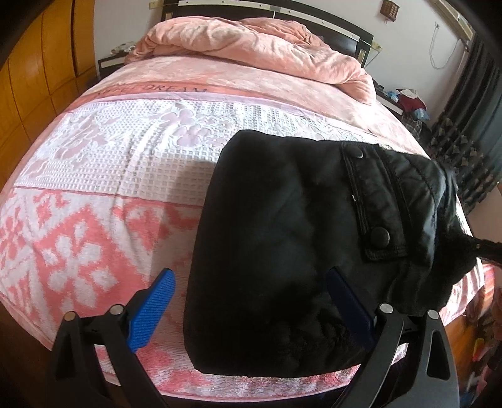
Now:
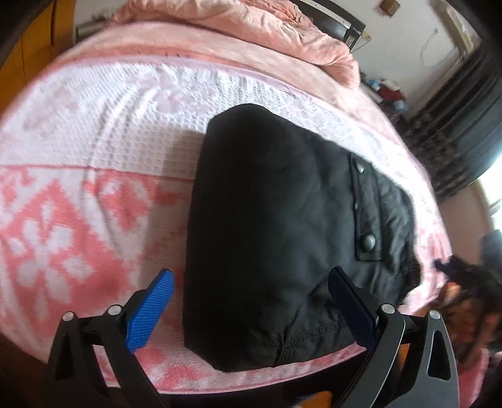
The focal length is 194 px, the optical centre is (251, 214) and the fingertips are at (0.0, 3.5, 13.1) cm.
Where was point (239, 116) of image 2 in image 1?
[241, 141]
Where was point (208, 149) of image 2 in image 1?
[216, 176]
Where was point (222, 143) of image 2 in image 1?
[226, 169]
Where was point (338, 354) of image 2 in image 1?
[348, 374]
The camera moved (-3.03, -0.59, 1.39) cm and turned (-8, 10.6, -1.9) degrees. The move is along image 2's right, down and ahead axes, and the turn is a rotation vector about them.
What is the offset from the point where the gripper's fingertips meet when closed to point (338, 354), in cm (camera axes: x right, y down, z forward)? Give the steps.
Same point in image 1: (348, 374)
Lens distortion: too large to triangulate
Depth ≈ 17.0 cm
Right of the camera ≈ 10.3 cm
Down from the camera ≈ 16.7 cm
Offset = (right, down, depth) − fingertips = (10.3, 16.7, 17.0) − (0.0, 3.5, 13.1) = (10.3, 13.2, 3.9) cm
If I closed now, would that point be between the fingertips? no
